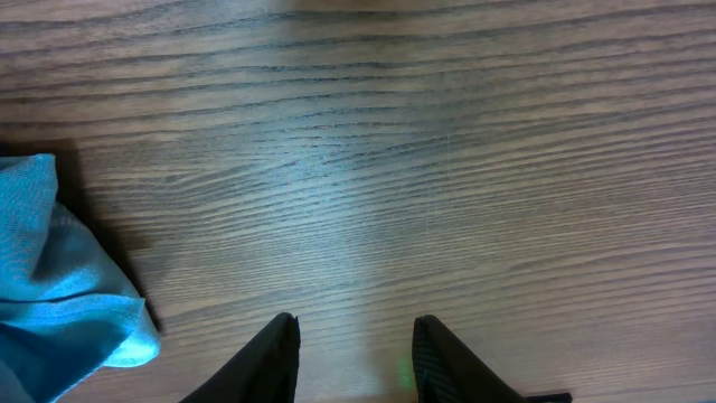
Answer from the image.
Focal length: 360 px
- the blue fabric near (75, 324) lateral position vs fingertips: 14.1 centimeters to the left
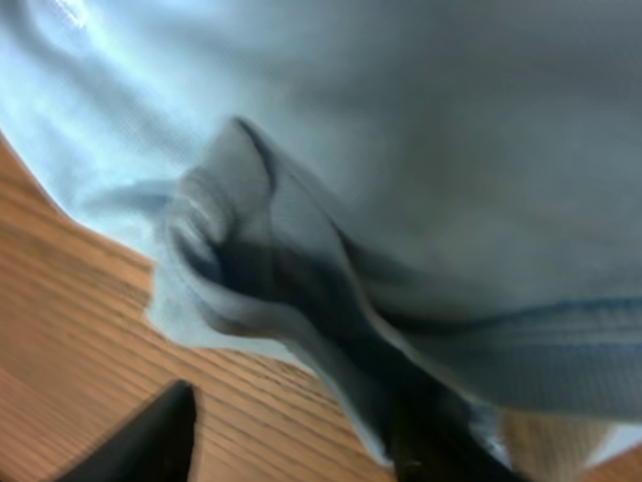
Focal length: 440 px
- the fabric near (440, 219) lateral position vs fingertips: 3.7 centimeters to the right
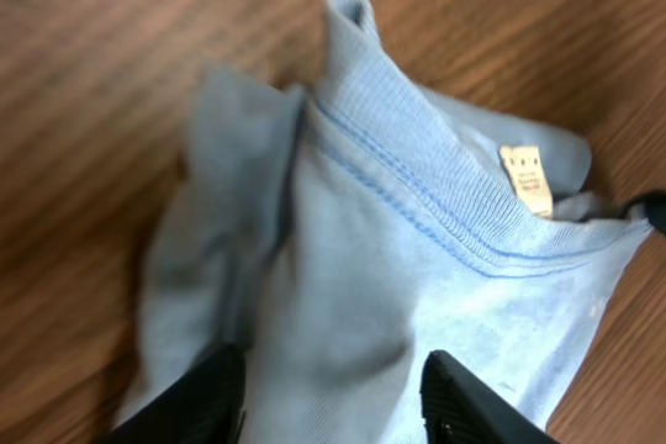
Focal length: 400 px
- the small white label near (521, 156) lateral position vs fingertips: 7.7 centimeters to the right
